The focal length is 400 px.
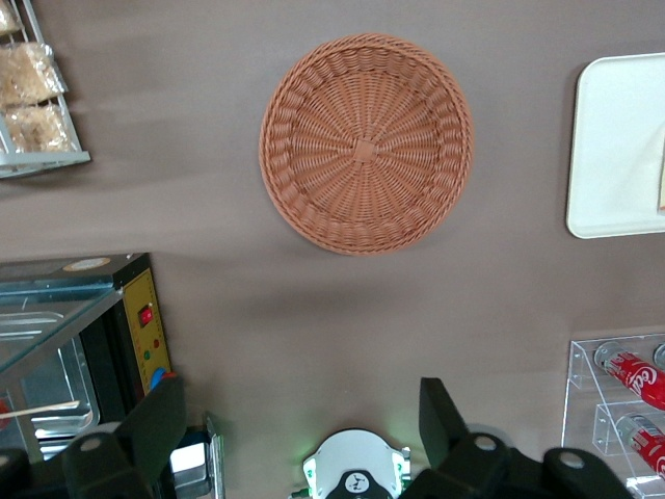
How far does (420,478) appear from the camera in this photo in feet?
0.279

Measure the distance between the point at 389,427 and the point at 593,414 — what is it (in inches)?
15.11

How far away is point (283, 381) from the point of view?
2.333 ft

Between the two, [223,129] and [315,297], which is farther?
[315,297]

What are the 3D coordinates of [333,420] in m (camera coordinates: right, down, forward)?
(-0.004, 0.304, 0.737)

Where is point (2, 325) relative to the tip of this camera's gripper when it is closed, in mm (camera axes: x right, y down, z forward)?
(-354, 26, 278)

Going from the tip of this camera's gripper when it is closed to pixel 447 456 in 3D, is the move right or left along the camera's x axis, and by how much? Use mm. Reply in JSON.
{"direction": "right", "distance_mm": 42}

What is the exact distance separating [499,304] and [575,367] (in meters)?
0.197

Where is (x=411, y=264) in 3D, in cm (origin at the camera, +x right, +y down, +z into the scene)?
(12.4, 1.6, 65.6)

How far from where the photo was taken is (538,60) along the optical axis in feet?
1.885

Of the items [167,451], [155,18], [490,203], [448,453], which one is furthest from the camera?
[490,203]

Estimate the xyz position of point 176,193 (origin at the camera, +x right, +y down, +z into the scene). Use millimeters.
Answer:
(-243, -93, 614)

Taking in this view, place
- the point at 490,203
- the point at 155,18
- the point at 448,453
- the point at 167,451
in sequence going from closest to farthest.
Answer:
the point at 448,453 < the point at 167,451 < the point at 155,18 < the point at 490,203

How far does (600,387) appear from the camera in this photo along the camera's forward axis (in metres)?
0.729

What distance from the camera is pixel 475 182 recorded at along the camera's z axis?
0.621 meters

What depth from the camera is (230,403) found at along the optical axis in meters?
0.721

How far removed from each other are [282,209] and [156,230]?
0.214m

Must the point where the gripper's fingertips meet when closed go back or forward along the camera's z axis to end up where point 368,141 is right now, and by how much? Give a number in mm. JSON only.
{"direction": "forward", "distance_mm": 421}

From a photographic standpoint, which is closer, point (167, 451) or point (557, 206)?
point (167, 451)

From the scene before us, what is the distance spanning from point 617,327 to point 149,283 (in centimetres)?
79.2

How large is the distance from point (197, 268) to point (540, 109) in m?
0.580

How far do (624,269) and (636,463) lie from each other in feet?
1.325

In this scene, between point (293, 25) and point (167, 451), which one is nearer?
point (167, 451)

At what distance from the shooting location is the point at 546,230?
646 mm

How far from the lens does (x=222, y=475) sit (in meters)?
0.739

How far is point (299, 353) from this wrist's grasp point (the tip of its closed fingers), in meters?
0.549

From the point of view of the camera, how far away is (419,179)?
1.959 feet
